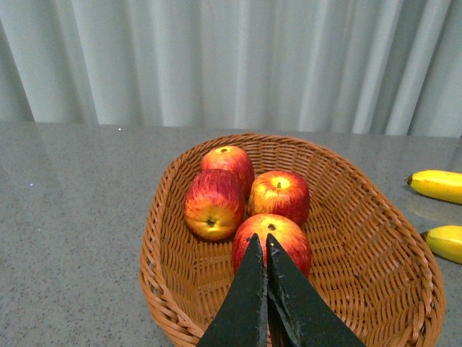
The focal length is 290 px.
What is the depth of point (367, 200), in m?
0.309
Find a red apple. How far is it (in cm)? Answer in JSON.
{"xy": [279, 193], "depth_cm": 29.0}
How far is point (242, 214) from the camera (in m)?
0.299
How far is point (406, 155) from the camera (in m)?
0.540
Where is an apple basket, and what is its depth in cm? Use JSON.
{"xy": [376, 274], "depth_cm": 25.6}
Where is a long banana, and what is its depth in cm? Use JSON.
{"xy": [440, 184], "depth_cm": 40.0}
